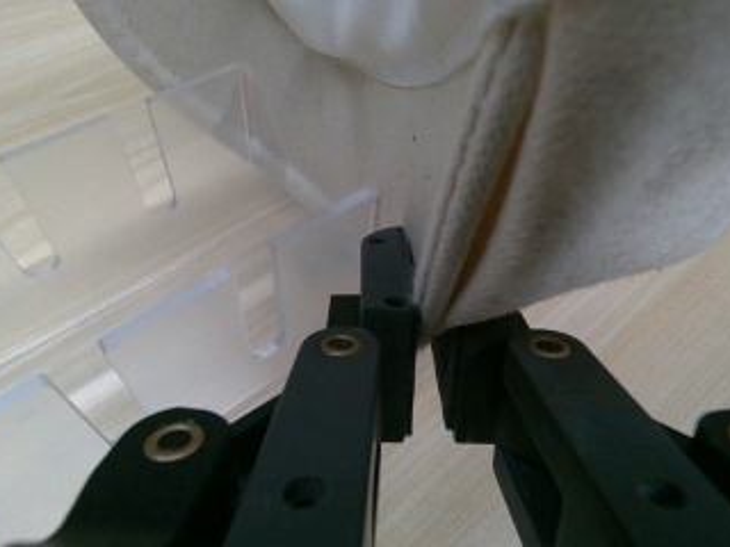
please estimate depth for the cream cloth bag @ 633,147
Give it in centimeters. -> 6.0 centimetres
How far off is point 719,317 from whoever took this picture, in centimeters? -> 17.9 centimetres
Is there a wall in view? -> No
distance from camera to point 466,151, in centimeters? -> 6.7 centimetres
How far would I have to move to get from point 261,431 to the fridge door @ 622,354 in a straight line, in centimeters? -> Not in view
